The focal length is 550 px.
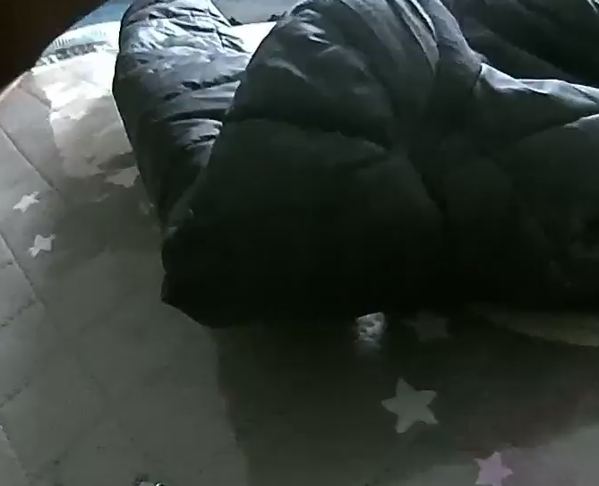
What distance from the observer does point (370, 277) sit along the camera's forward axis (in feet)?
0.621

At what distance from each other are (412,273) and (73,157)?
37.1cm

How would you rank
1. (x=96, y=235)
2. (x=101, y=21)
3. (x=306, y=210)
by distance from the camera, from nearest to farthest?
(x=306, y=210) → (x=96, y=235) → (x=101, y=21)

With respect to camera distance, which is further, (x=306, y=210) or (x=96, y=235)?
(x=96, y=235)

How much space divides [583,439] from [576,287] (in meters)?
0.070

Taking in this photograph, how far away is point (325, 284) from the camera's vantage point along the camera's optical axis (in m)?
0.189

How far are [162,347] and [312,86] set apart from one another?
6.24 inches

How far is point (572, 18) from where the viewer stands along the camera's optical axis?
24.1 centimetres

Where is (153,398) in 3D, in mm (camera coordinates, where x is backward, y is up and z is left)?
(-255, -72, 73)

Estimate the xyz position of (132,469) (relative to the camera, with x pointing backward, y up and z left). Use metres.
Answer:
(-0.226, -0.097, 0.078)

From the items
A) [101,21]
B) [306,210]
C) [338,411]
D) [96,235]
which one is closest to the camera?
[306,210]

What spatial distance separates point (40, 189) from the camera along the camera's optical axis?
428 mm

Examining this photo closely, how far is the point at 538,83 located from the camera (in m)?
0.196

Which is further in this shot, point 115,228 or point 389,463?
point 115,228

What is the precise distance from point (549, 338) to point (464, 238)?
0.104 m

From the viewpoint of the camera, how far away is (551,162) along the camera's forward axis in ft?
0.600

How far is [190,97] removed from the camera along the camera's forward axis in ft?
0.854

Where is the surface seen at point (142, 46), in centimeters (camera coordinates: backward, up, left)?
(-36.4, 13.8, 11.4)

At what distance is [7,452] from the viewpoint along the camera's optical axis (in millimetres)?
241

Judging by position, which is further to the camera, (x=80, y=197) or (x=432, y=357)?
(x=80, y=197)

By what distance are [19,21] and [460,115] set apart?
2504 mm

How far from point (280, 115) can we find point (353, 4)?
58 millimetres

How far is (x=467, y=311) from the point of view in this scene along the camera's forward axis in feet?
0.886
